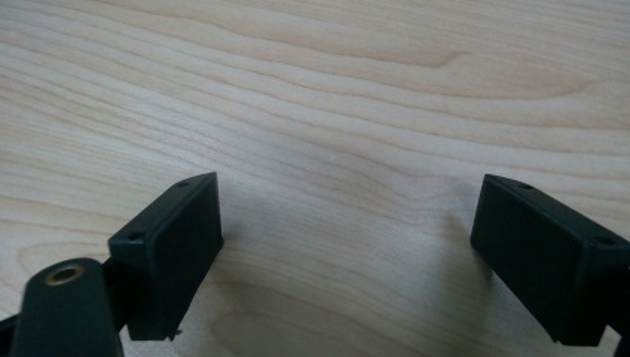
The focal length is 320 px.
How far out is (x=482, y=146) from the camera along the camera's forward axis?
119 millimetres

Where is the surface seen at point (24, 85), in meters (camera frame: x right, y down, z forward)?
(-0.120, -0.038, 0.133)

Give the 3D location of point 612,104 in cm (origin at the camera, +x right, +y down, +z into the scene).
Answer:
(11.9, -2.9, 12.8)

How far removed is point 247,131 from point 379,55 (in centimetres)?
6.6

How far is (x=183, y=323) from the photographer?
3.74 inches

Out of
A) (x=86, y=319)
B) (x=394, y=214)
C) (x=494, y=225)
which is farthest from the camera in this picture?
(x=394, y=214)

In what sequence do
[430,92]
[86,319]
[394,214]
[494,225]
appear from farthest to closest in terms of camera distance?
[430,92] → [394,214] → [494,225] → [86,319]

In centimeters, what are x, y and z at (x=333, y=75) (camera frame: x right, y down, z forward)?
(0.8, -4.3, 13.4)

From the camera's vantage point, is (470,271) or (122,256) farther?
(470,271)

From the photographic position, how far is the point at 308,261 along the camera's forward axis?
102 millimetres

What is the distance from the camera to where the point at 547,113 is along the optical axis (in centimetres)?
12.6

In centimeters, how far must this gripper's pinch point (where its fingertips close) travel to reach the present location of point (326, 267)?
2.5

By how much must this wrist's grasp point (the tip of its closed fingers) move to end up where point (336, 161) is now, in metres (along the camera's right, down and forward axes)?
(-0.001, -0.013, 0.004)

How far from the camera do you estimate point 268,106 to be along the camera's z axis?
0.418 feet

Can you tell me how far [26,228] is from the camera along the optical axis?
107mm

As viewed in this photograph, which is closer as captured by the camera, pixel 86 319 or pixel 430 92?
pixel 86 319

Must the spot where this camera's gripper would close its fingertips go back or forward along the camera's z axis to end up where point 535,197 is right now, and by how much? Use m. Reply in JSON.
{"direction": "back", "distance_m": 0.037}

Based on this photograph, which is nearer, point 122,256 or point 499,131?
point 122,256

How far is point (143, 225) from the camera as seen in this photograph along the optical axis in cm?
6.4

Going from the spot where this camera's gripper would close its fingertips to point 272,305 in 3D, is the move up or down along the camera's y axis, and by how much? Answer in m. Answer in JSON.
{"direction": "down", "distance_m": 0.032}

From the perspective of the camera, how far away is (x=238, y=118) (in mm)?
125

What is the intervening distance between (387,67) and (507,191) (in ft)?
0.256

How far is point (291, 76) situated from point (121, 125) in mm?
69

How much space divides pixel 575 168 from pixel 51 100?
0.203 metres

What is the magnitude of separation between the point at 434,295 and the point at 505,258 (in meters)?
0.027

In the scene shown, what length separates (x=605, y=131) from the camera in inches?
4.81
